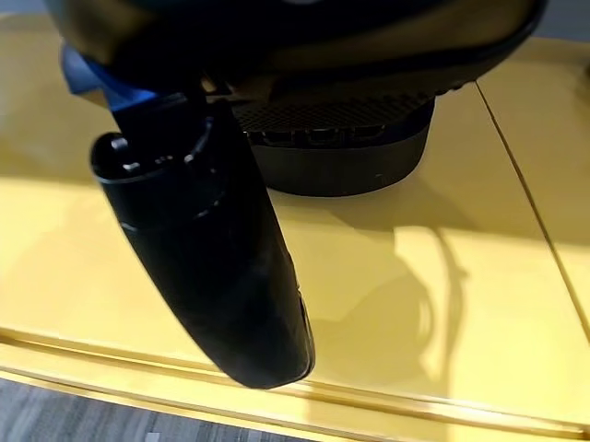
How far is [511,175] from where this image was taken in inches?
7.96

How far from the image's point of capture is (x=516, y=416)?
12.4 cm

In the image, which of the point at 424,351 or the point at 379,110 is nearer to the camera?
the point at 379,110

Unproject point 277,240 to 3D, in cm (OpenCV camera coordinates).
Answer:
(-0.4, 0.3, 7.2)

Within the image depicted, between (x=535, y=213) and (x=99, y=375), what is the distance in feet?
0.923

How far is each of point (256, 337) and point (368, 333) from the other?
0.090 meters

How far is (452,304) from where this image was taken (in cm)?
15.0

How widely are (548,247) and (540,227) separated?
0.015 m

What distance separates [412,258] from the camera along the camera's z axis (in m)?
0.166

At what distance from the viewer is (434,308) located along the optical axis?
14.9cm

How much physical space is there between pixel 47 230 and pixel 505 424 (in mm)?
288

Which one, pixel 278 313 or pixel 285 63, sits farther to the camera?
pixel 278 313

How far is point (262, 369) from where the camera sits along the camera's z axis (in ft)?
0.266

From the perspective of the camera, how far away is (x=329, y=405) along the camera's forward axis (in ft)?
0.439

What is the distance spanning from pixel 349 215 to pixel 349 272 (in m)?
0.040

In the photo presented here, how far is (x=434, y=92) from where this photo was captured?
0.188ft

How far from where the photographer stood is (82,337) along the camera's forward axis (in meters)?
0.155

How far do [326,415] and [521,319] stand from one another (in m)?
0.112

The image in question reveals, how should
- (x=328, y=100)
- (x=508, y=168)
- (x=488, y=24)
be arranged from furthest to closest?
(x=508, y=168) → (x=328, y=100) → (x=488, y=24)

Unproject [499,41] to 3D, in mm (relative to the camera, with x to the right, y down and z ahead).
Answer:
(34, -30, 45)

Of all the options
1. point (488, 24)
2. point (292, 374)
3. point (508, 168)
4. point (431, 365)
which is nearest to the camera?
point (488, 24)

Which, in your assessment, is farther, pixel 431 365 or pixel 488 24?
pixel 431 365

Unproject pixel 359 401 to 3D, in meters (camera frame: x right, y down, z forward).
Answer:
(0.032, 0.083, 0.132)
